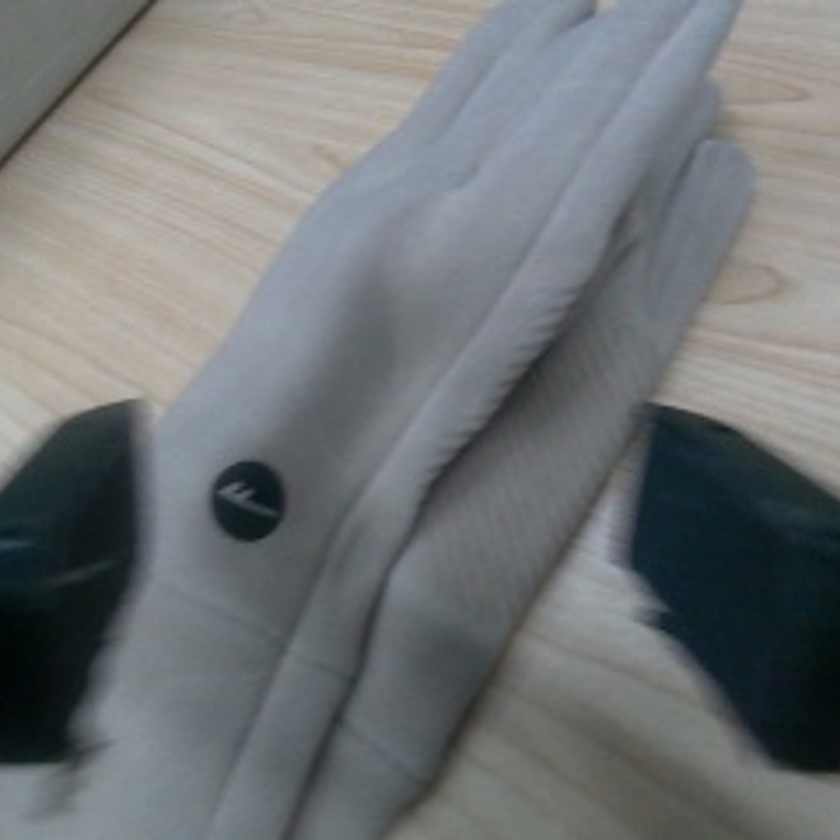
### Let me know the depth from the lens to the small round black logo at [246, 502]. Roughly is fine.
14 cm from the camera.

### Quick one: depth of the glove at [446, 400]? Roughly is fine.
Depth: 16 cm.

